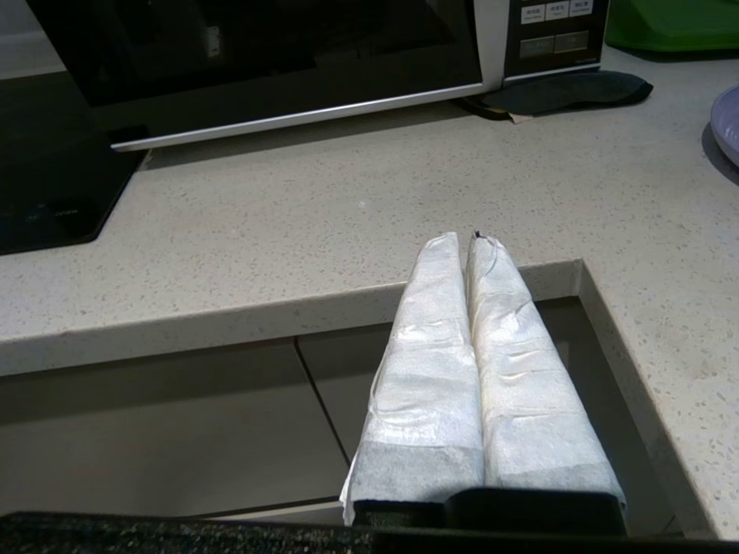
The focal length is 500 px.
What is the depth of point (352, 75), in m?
0.453
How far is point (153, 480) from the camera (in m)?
0.450
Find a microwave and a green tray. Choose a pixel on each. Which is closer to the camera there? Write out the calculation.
Microwave: pixel (196, 70), depth ≈ 42.9 cm
Green tray: pixel (665, 25), depth ≈ 55.5 cm
Comparison: 42.9 < 55.5
Answer: microwave
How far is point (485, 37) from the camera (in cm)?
43.6
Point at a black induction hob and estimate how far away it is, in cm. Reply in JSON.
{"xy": [25, 174], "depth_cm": 51.9}
